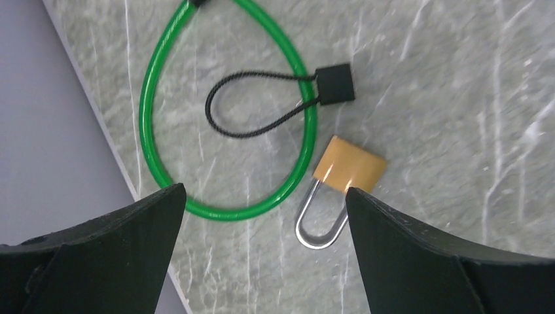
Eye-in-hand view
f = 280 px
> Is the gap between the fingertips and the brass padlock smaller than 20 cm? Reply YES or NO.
YES
